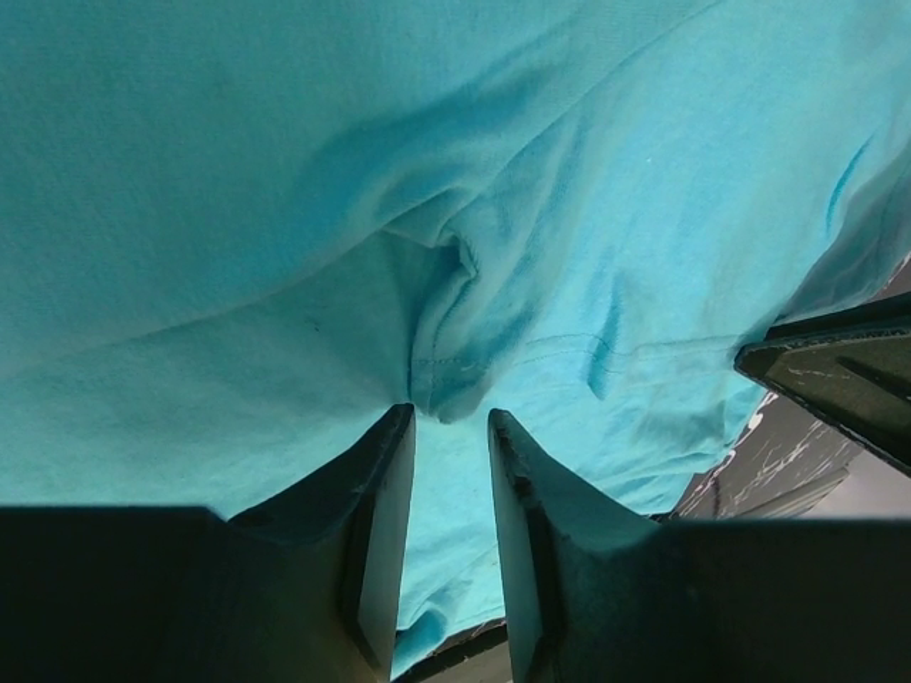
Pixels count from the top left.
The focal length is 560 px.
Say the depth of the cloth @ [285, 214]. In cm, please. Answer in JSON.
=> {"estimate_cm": 9.9}
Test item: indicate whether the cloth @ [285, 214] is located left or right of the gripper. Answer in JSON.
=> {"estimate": "left"}
